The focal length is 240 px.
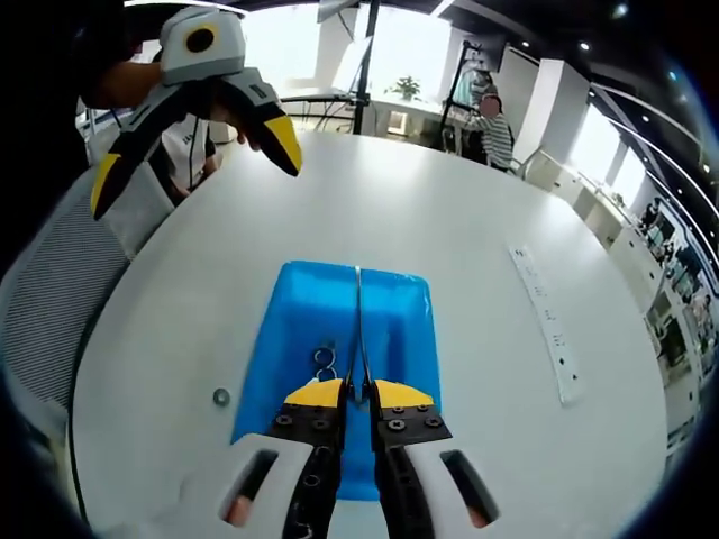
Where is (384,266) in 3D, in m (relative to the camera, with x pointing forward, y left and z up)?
(0.276, -0.028, 0.009)

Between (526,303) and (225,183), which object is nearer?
(526,303)

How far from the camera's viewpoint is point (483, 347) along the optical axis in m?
0.22

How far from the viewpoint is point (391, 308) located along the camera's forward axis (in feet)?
0.72

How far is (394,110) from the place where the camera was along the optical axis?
170.2cm

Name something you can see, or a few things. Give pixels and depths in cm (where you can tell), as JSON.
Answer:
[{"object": "blue container", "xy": [396, 326], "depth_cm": 21.7}, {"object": "tweezers", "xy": [357, 320]}]

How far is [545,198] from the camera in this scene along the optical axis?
0.62 meters

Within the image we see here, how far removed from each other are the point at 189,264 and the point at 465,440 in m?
0.35

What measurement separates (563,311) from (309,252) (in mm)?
384

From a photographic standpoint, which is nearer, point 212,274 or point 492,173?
point 212,274

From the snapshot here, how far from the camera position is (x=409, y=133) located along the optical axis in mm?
2598

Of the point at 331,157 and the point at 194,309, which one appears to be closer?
the point at 194,309

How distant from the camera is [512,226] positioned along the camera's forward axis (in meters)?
0.41

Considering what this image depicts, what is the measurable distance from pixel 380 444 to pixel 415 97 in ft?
10.60

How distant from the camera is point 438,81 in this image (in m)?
2.43

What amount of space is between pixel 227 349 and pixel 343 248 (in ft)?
0.57

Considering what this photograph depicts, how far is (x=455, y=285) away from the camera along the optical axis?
271 mm

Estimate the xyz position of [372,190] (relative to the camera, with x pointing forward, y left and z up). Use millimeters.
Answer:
(400, -20, 149)
